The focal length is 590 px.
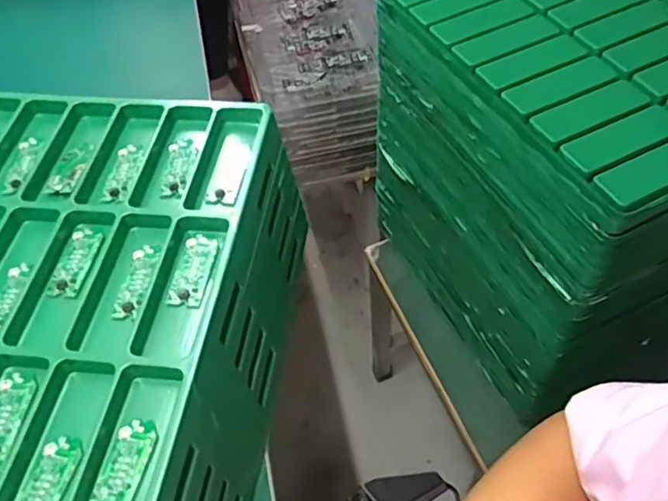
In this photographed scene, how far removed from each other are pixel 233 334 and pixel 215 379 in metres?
0.041

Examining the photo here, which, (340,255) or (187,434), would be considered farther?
(340,255)

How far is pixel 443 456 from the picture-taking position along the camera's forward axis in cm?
114.8

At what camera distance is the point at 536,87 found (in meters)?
0.655

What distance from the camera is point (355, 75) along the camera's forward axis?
3.062 feet

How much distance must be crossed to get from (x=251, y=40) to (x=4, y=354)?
2.421 feet

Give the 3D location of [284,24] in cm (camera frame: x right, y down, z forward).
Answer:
(-8.2, -38.2, 102.6)

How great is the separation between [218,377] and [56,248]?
0.512 ft

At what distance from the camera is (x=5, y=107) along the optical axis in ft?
1.734

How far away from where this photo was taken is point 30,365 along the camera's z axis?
14.65 inches

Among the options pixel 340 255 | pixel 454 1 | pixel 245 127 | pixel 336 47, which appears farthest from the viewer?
pixel 340 255

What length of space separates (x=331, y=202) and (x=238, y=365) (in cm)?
118.8

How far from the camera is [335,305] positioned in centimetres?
141.0

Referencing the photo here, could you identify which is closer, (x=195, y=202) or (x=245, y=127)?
(x=195, y=202)

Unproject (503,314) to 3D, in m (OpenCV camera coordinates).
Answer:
(0.197, 0.075, 0.675)

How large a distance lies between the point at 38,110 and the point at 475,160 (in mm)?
410

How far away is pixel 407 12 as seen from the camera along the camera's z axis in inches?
25.19

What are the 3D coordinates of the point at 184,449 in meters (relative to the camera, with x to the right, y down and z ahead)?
(-0.085, 0.115, 0.338)

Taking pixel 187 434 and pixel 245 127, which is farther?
pixel 245 127

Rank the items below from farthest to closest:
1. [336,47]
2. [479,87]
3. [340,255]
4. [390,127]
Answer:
[340,255] → [336,47] → [390,127] → [479,87]

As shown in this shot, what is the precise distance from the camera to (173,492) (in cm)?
32.5

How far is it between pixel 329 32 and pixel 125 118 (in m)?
0.584

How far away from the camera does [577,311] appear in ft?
1.812
